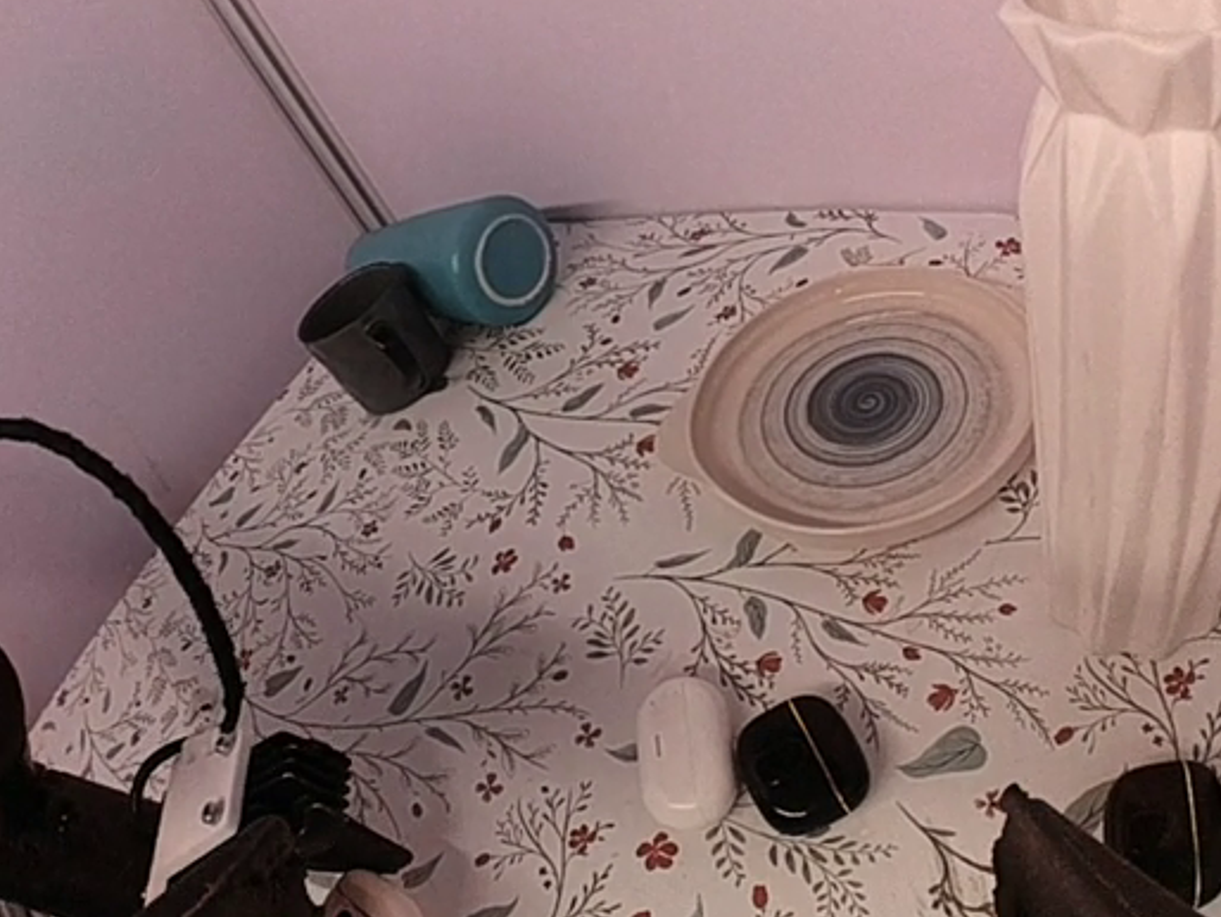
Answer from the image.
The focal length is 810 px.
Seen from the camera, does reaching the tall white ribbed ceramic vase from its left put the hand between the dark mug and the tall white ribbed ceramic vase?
yes
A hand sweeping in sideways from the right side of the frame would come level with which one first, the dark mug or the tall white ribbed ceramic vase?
the tall white ribbed ceramic vase
